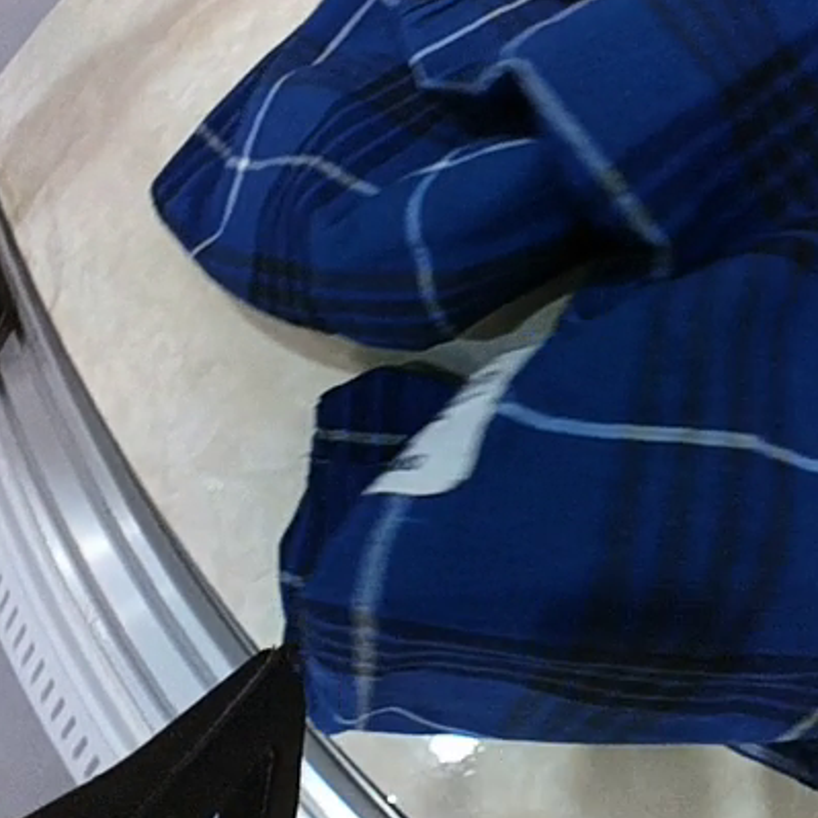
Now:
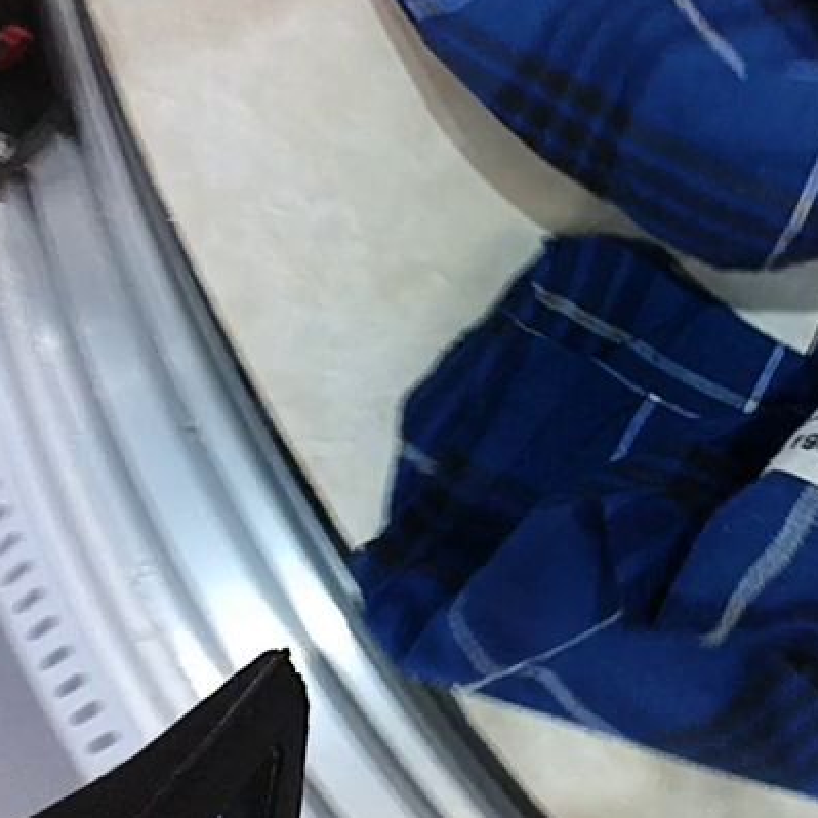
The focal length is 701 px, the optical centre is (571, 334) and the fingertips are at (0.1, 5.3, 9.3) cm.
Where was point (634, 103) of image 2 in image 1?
[310, 258]
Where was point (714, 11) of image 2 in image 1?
[357, 158]
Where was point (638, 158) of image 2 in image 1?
[324, 296]
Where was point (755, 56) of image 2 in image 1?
[387, 178]
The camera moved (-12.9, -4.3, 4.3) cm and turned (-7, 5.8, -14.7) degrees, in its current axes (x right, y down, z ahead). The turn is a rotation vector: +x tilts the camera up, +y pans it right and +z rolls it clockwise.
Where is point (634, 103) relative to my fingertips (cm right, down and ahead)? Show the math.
Match in image 1: (310, 258)
Lens distortion: too large to triangulate
Depth by eye ~ 15.8 cm
Right of the camera ~ 1.5 cm
Down from the camera ~ -5.4 cm
Offset = (right, down, depth) - fingertips = (1.5, -5.4, 15.8) - (0.1, 5.3, 9.3) = (1.4, -10.7, 6.5) cm
Between the fingers? no
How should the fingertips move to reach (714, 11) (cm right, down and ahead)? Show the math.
Match in image 1: (357, 158)
Lens distortion: too large to triangulate
Depth by eye ~ 16.6 cm
Right of the camera ~ 3.7 cm
Down from the camera ~ -8.4 cm
Offset = (right, down, depth) - fingertips = (3.7, -8.4, 16.6) - (0.1, 5.3, 9.3) = (3.6, -13.7, 7.3) cm
Between the fingers? no
